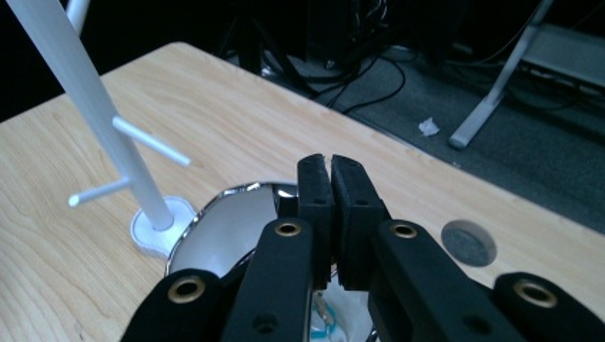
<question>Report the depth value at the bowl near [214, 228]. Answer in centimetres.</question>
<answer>21.6 cm.</answer>
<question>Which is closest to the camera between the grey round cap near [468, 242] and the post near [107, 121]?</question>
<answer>The post.</answer>
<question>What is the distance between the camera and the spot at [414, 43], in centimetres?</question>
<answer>177.4 cm.</answer>
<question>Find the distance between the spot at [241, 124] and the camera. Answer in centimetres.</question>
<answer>40.5 cm.</answer>
